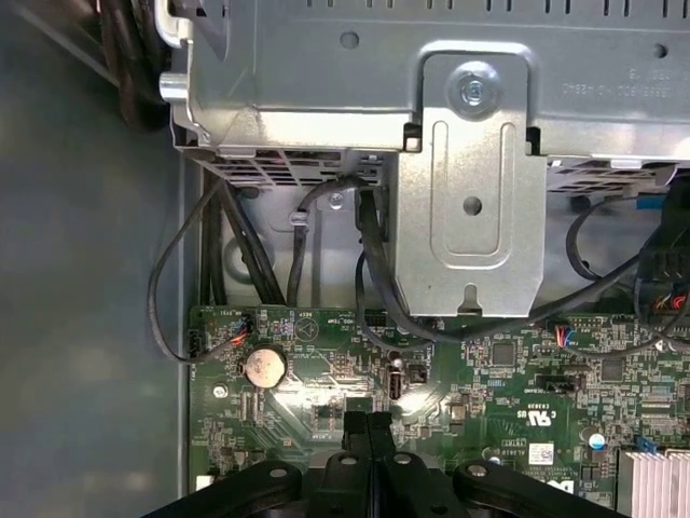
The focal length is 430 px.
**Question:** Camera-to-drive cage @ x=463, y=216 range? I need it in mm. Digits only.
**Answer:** 137

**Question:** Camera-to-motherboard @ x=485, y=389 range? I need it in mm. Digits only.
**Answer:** 222

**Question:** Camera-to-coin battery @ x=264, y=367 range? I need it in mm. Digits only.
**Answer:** 215

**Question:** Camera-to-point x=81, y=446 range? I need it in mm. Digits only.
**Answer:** 133

